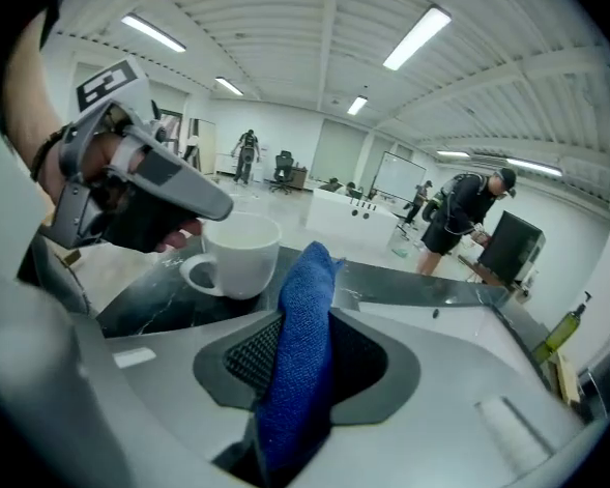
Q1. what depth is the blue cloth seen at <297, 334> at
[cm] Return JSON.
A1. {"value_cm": 9.5}

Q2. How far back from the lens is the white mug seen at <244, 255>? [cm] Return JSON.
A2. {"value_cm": 14.0}

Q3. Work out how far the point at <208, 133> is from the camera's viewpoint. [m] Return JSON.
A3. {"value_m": 3.724}

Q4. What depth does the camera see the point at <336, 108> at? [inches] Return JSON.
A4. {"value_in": 134.4}

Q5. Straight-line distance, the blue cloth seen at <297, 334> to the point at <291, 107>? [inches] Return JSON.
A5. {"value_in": 216.9}

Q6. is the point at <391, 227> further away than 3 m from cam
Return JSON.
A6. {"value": false}

